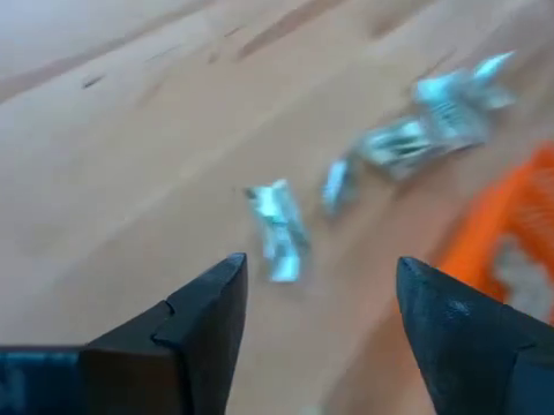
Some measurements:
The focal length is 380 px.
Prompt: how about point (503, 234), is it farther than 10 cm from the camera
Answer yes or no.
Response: yes

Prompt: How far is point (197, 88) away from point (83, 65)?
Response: 6.3 cm

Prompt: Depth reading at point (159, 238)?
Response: 19.6 cm

